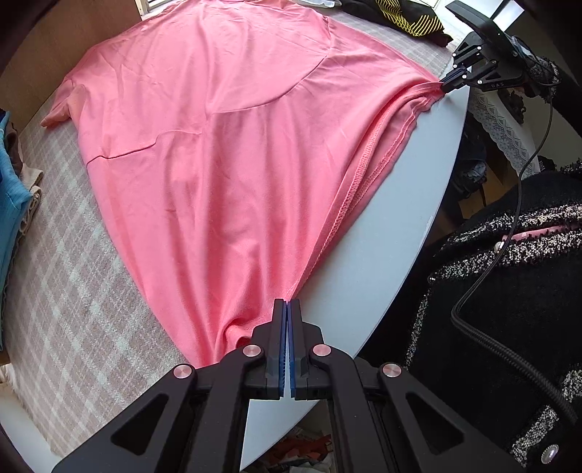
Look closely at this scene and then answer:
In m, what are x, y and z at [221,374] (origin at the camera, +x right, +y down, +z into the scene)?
(-0.021, 0.042, 0.061)

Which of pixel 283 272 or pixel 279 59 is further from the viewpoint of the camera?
pixel 279 59

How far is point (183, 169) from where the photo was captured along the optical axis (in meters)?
0.16

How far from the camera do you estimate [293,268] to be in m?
0.14

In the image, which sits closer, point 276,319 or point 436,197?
point 276,319

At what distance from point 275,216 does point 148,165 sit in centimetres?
12.4

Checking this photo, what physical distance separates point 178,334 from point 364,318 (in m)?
0.13

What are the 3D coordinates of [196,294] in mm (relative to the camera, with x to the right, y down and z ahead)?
(-62, 33, 139)

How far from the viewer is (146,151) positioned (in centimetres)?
15.9

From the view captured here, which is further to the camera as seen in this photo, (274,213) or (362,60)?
(362,60)

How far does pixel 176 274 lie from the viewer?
0.14m

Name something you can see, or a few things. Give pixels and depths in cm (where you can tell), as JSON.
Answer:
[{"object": "round grey table", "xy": [400, 226], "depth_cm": 16.2}, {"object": "black tweed jacket", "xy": [509, 320]}, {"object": "pink T-shirt", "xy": [226, 138], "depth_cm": 16.4}]

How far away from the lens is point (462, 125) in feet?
0.61

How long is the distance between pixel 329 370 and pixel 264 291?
3.26 inches

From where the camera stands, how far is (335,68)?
0.621ft

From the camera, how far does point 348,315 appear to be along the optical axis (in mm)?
148

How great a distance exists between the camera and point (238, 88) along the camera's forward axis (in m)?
0.18

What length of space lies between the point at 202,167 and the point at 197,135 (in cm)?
3.9
